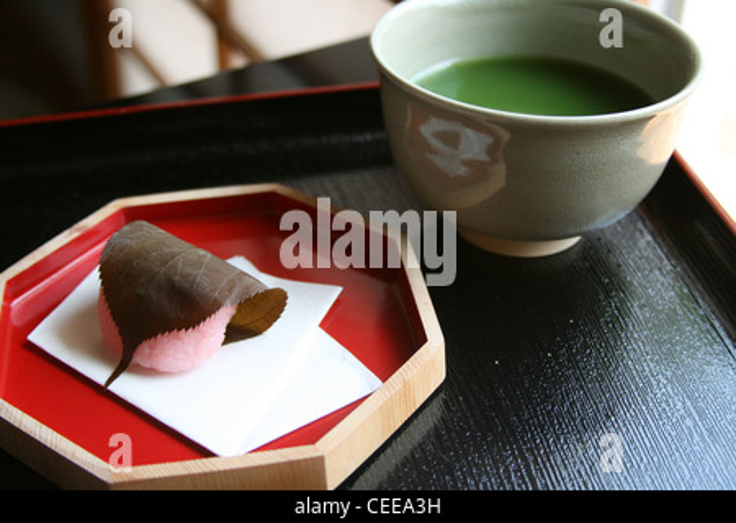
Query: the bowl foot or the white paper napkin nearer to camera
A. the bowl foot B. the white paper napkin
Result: B. the white paper napkin
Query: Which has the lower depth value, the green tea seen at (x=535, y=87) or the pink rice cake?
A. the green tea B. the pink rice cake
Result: B. the pink rice cake
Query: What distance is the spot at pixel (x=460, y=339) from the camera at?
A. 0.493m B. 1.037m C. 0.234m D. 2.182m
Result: A. 0.493m
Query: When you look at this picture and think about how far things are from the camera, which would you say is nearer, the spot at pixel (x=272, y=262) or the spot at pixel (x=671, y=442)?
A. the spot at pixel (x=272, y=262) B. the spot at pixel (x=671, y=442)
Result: B. the spot at pixel (x=671, y=442)
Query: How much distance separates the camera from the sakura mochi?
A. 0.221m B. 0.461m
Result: B. 0.461m
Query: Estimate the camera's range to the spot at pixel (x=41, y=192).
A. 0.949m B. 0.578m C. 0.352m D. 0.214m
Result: B. 0.578m
